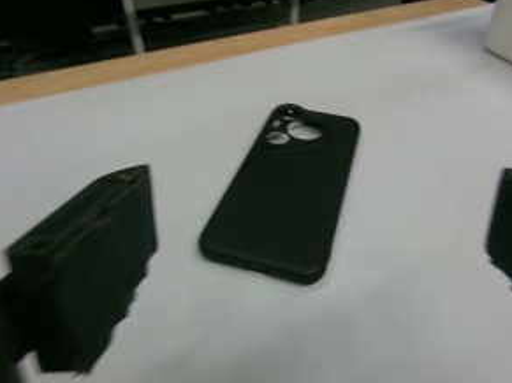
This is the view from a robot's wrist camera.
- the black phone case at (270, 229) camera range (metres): 0.232
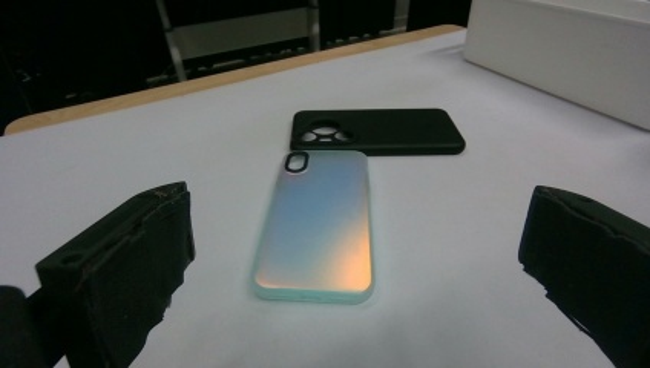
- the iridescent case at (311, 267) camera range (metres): 0.204
